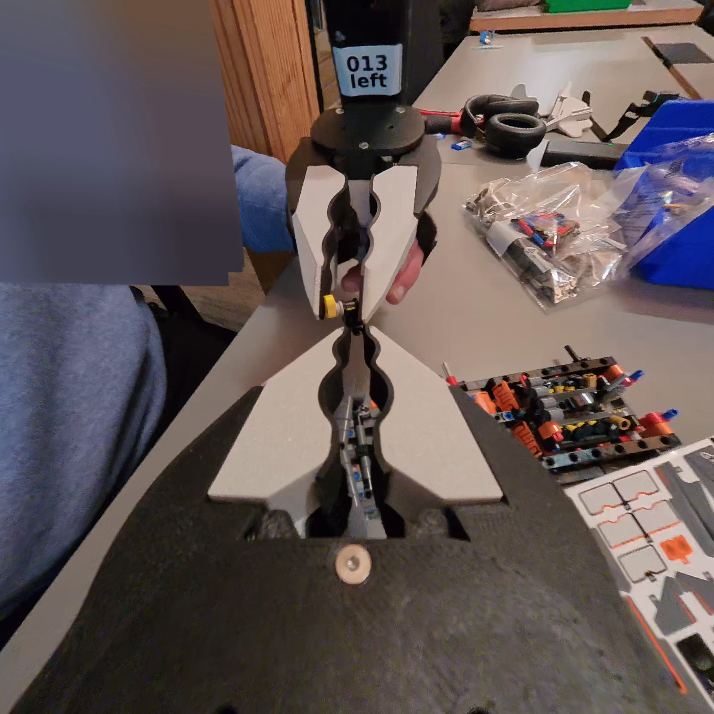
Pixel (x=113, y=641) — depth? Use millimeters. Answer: 41 mm.
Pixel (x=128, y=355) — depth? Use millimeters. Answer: 285 mm.
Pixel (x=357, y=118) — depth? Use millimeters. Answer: 194 mm.
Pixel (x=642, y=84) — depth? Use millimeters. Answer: 702 mm.
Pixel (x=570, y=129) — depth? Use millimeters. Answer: 558 mm.
